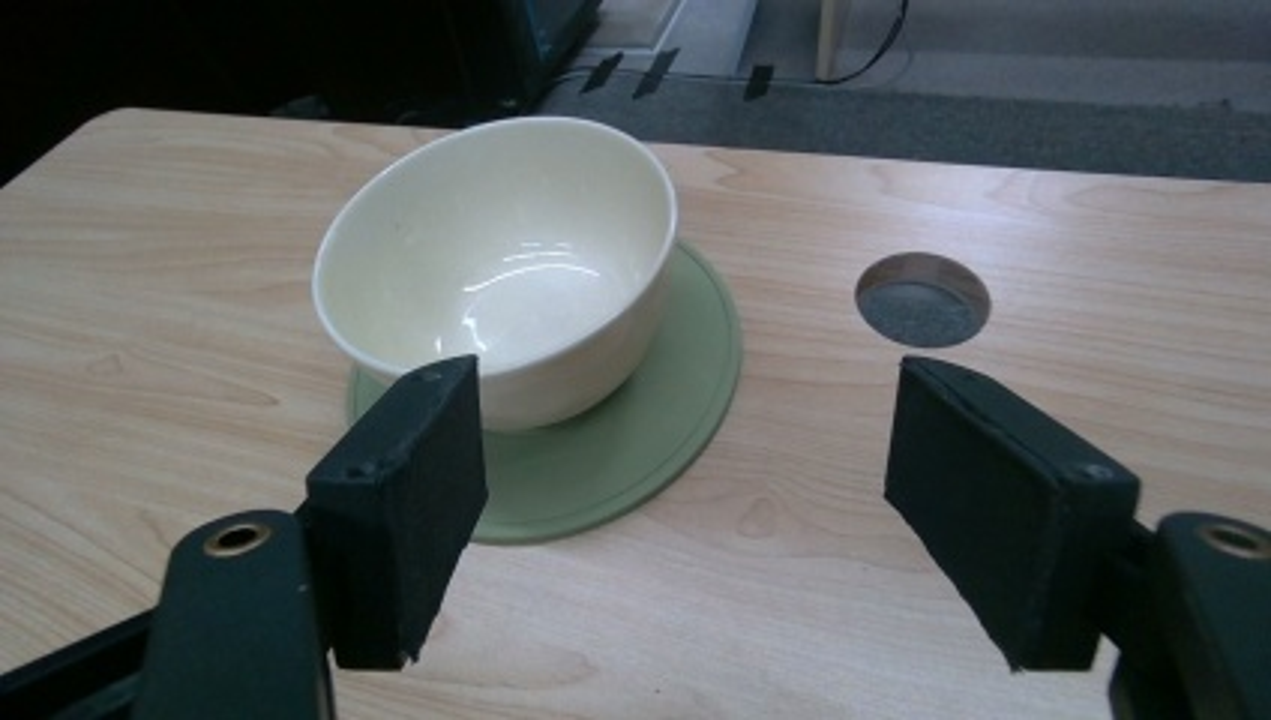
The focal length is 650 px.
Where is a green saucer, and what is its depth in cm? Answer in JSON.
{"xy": [577, 472], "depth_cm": 22.8}
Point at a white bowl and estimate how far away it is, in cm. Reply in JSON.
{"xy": [502, 244], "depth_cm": 26.9}
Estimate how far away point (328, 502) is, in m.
0.066
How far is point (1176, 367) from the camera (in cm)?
22.1
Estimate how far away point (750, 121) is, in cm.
139.9
